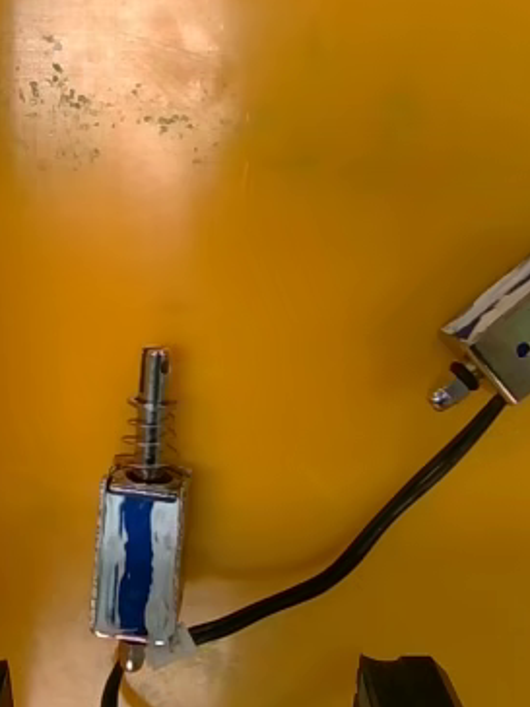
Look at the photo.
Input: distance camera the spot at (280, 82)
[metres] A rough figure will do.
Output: 0.13 metres.
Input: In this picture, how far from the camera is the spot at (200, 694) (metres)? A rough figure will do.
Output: 0.16 metres.
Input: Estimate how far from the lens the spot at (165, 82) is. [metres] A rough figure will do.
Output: 0.13 metres.
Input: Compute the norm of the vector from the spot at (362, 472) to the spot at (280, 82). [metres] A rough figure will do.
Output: 0.07 metres.
